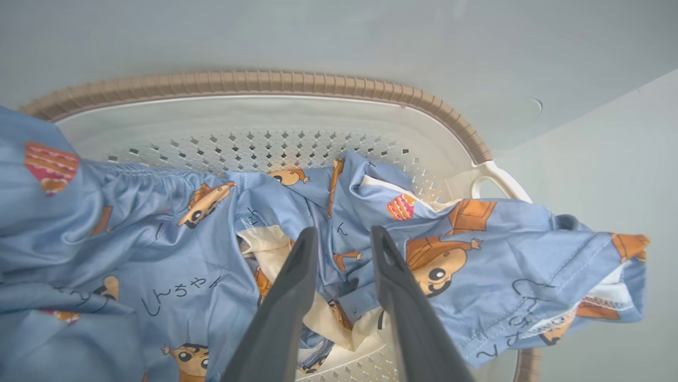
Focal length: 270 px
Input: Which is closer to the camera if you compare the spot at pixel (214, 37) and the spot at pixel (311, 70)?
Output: the spot at pixel (214, 37)
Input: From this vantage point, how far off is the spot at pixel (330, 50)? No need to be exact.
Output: 0.14 m
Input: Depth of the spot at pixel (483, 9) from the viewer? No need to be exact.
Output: 0.13 m
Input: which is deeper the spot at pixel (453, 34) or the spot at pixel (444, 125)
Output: the spot at pixel (444, 125)
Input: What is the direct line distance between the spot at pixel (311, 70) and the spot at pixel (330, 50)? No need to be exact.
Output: 0.02 m
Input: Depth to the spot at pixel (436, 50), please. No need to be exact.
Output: 0.15 m
